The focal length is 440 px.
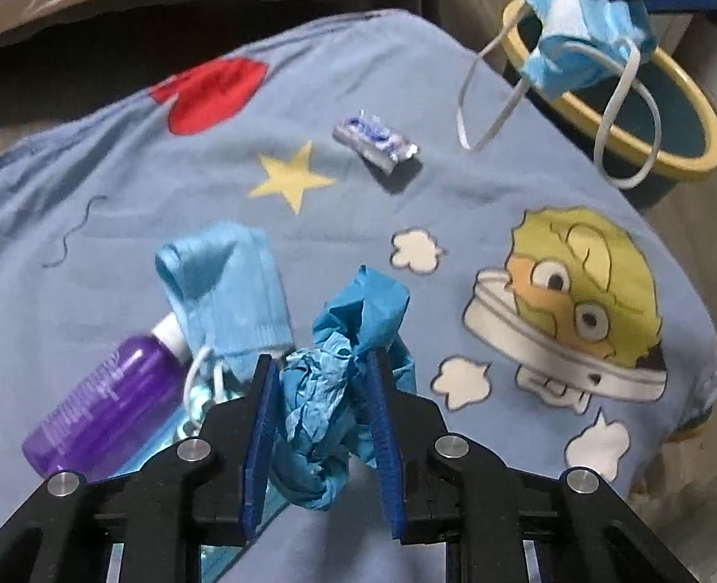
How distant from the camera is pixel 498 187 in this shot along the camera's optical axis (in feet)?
0.90

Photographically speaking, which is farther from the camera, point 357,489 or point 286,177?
point 286,177

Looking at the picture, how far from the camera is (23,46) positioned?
64.3 centimetres

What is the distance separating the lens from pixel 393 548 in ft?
0.58

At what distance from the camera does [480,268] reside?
248mm

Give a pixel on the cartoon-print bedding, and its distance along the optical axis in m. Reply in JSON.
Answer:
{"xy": [466, 186], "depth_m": 0.272}

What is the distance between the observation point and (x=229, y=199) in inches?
9.96

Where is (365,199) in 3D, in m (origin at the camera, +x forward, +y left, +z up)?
(0.263, -0.005, 0.056)

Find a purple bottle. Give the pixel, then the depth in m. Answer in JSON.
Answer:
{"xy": [105, 411], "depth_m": 0.166}

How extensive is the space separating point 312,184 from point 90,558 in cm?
24.0

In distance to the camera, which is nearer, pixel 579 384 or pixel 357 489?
pixel 357 489

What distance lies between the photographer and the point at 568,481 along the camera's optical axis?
68 mm

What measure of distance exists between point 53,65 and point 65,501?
923 millimetres

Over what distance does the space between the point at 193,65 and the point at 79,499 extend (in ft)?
2.49

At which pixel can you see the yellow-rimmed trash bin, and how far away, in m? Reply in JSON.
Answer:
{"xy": [679, 144], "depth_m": 0.373}

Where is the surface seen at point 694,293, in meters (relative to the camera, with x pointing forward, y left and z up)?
(0.256, -0.253, -0.008)

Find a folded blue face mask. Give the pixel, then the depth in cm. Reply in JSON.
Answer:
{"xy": [228, 290], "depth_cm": 20.0}

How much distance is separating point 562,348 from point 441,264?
3.43 inches

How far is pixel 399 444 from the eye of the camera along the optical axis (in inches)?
3.16

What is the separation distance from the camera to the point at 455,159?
0.921 feet

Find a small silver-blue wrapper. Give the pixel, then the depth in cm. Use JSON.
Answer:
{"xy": [376, 138], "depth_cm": 26.7}

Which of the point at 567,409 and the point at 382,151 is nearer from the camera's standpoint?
the point at 567,409
